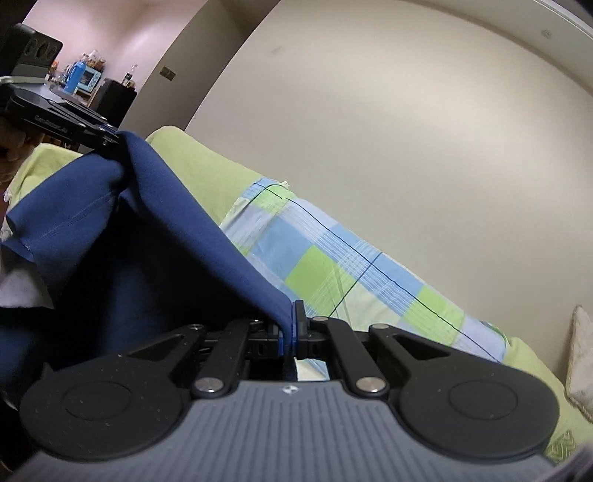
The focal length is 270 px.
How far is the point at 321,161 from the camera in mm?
1173

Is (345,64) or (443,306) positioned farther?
(345,64)

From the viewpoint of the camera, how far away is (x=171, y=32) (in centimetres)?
207.3

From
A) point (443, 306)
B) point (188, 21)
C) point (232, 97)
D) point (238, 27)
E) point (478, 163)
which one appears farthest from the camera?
point (238, 27)

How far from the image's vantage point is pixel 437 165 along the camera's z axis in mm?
972

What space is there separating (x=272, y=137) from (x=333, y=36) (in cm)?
72.4

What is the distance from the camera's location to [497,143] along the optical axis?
34.42 inches

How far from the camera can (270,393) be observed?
57mm

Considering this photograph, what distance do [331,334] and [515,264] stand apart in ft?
3.663

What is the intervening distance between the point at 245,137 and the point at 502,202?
1.242 m

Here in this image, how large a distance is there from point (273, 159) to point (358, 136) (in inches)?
16.00

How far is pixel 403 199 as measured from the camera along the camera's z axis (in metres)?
1.012

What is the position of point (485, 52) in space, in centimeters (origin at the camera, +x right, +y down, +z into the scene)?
(101.9, -97.8, 90.6)

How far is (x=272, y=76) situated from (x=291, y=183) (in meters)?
0.683

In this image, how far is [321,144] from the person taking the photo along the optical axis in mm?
1186

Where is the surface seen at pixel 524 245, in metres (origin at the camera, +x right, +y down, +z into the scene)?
(0.915, 0.008, 0.795)

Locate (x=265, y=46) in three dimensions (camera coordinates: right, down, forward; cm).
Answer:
(-13.7, -121.5, 141.6)

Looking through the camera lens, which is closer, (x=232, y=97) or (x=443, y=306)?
(x=443, y=306)

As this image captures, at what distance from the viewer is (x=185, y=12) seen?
6.766ft

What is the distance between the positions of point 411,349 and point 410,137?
3.818 feet

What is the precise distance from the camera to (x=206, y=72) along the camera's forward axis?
267.3cm

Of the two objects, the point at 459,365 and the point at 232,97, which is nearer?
the point at 459,365

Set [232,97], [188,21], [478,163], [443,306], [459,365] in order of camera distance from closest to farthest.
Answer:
[459,365] → [443,306] → [478,163] → [232,97] → [188,21]
